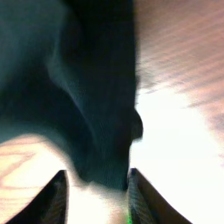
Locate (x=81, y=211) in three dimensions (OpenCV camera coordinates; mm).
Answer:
(-45, 147, 295)

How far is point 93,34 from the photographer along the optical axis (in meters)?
0.166

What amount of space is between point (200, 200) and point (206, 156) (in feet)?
0.223

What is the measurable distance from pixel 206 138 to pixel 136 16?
0.134 meters

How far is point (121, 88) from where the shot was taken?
0.185m

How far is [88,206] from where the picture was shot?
0.938ft

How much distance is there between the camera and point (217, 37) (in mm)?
161

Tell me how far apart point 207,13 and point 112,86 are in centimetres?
9.1

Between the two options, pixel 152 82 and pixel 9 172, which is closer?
pixel 152 82

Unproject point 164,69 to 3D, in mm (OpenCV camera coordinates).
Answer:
(45, -37, 178)

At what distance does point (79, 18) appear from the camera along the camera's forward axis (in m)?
0.159

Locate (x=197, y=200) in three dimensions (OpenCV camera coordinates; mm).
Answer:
(102, 106, 250)

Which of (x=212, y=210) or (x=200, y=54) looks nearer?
(x=200, y=54)

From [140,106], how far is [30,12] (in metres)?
0.127

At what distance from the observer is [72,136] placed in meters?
0.208

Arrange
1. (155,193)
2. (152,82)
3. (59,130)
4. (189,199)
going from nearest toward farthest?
(155,193) < (152,82) < (59,130) < (189,199)

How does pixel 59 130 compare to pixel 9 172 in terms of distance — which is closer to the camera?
pixel 59 130

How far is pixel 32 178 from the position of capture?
0.273 metres

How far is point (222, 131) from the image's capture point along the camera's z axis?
0.201m

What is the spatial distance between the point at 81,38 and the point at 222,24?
10.9cm

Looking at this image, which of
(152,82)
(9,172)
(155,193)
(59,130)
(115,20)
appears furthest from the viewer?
(9,172)

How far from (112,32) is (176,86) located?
0.242 feet

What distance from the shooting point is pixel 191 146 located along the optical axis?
0.214 meters
